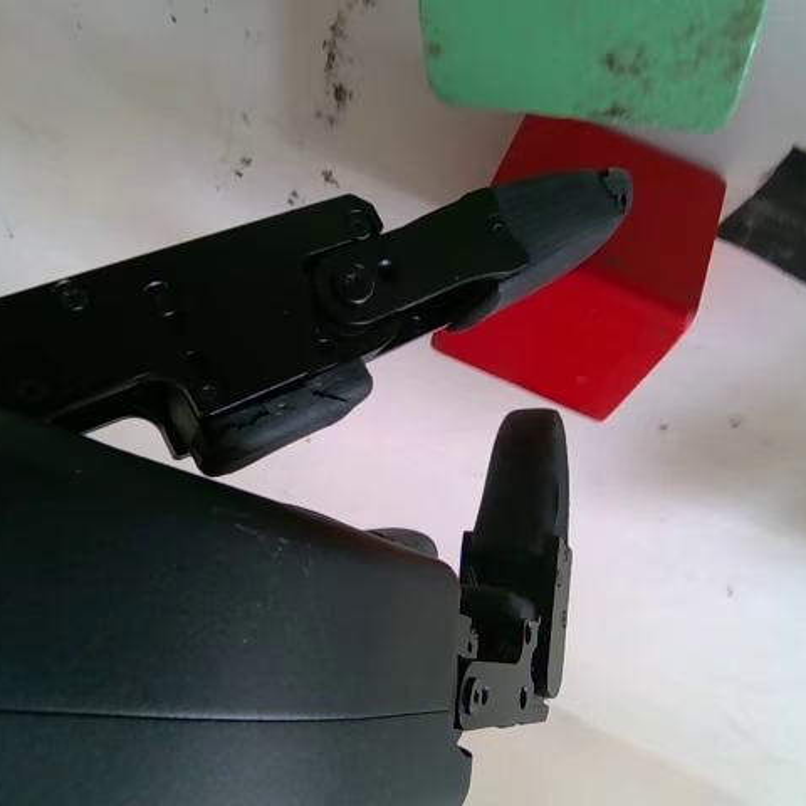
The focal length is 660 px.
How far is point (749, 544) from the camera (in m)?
0.28
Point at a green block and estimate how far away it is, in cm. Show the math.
Pixel: (654, 62)
Edges: (427, 65), (748, 65)
Apparent size = 748 − 427 = 321 px
Real size ≈ 4.7 cm
Depth = focal length × real size ÷ apparent size = 660 × 4.7 ÷ 321 = 9.7 cm
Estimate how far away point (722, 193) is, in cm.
15.0
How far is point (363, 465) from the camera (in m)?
0.37
